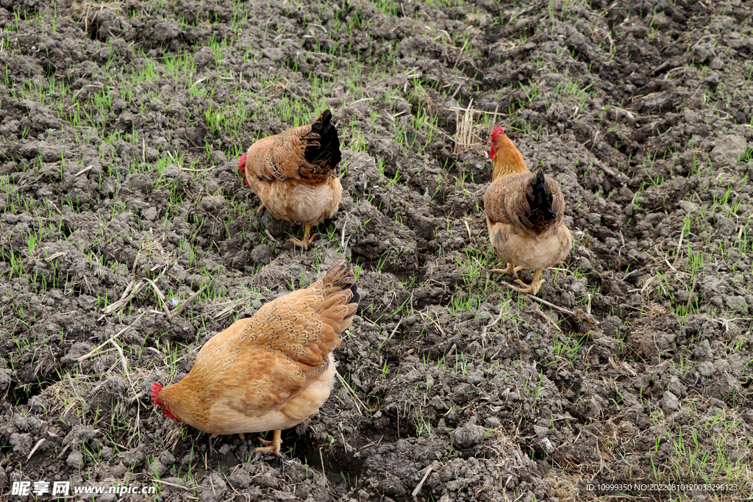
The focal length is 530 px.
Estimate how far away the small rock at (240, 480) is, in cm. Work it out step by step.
Opposite edges: (227, 478), (250, 478)
Actual size ~ 14.4 cm
Size in pixels = 250 - 227 = 23 px
Distance from the camera = focal length * actual size / size in pixels = 530 * 14.4 / 23 = 331.8 cm
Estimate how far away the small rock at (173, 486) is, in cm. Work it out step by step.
Opposite edges: (165, 484), (185, 484)
Actual size ~ 11.8 cm
Size in pixels = 185 - 165 = 20 px
Distance from the camera = focal length * actual size / size in pixels = 530 * 11.8 / 20 = 312.7 cm
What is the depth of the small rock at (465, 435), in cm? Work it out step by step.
Opposite edges: (454, 443), (484, 428)
Actual size ~ 23.1 cm
Size in pixels = sqrt((484 - 454)**2 + (443 - 428)**2) = 34 px
Distance from the camera = focal length * actual size / size in pixels = 530 * 23.1 / 34 = 360.1 cm
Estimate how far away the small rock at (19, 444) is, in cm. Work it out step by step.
Opposite edges: (9, 441), (32, 441)
Actual size ~ 14.9 cm
Size in pixels = 32 - 9 = 23 px
Distance from the camera = focal length * actual size / size in pixels = 530 * 14.9 / 23 = 343.3 cm
